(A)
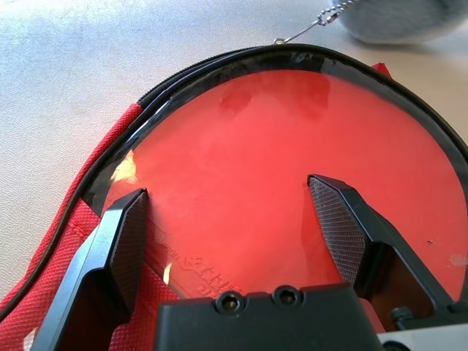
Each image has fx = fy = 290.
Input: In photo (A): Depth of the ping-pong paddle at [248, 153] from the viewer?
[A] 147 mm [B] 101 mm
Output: [A]
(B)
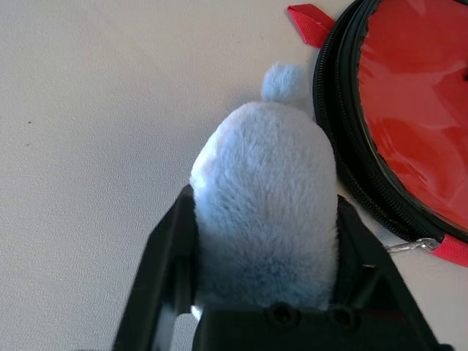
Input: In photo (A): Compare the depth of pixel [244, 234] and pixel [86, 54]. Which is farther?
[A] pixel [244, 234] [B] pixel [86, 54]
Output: [B]
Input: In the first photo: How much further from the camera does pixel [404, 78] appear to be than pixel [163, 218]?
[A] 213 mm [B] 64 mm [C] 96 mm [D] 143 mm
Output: [B]
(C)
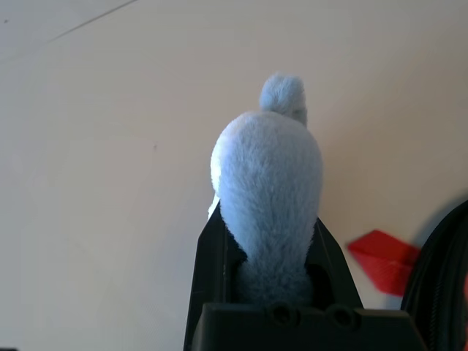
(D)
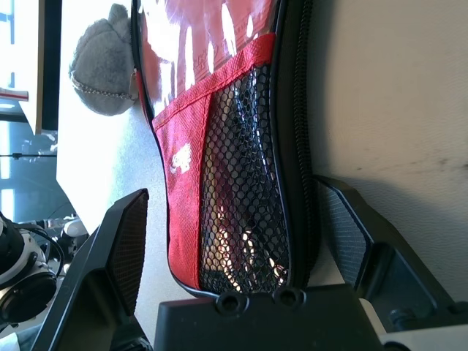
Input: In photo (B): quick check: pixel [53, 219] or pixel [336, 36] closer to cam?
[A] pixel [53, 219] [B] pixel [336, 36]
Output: [A]
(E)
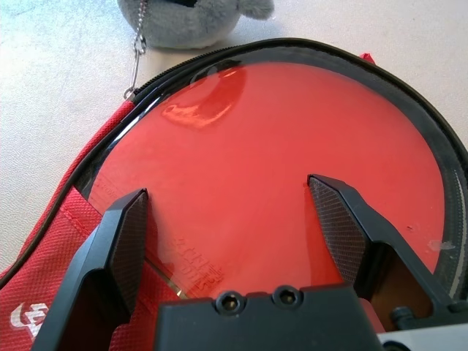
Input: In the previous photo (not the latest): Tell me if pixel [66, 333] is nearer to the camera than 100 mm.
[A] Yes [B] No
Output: [A]
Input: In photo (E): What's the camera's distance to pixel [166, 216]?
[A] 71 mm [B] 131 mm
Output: [B]
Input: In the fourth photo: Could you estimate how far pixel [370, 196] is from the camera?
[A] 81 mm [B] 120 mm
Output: [B]
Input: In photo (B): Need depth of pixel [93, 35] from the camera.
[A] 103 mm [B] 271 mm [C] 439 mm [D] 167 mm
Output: [D]
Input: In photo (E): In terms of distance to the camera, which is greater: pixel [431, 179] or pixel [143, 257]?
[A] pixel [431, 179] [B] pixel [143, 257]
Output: [A]
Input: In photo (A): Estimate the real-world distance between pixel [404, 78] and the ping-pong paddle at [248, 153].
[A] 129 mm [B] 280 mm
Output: [A]
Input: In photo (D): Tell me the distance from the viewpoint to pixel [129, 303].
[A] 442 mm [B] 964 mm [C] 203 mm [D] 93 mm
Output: [D]
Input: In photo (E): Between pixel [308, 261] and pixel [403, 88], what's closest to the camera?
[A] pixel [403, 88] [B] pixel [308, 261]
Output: [B]
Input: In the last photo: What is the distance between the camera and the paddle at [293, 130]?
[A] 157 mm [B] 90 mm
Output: [A]
